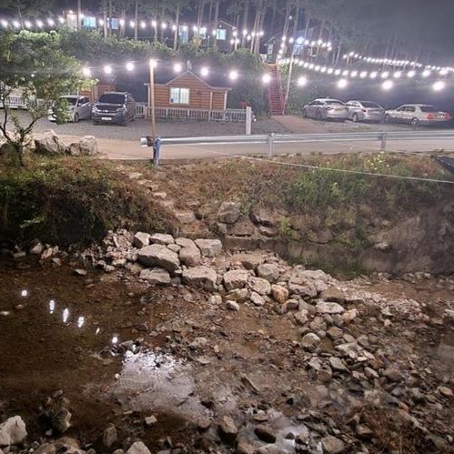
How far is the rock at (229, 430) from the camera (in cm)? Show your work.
Endpoints: (227, 415), (227, 442)
Real size ≈ 32.3 cm
Apparent size = 442 - 415 = 27 px
Focal length ≈ 340 px
Depth = focal length * real size / apparent size = 340 * 32.3 / 27 = 406.7 cm
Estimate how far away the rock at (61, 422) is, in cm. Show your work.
Endpoints: (62, 407), (62, 434)
Real size ≈ 30.8 cm
Apparent size = 434 - 407 = 27 px
Depth = focal length * real size / apparent size = 340 * 30.8 / 27 = 387.9 cm
